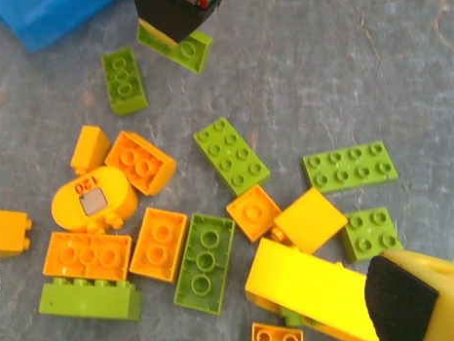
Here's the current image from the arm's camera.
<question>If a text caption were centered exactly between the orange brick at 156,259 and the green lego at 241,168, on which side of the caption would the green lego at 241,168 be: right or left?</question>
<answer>Right.</answer>
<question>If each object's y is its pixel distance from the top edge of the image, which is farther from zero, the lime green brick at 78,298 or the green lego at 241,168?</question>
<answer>The lime green brick.</answer>
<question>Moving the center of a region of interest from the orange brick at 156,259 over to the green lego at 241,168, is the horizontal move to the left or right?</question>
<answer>Right.</answer>
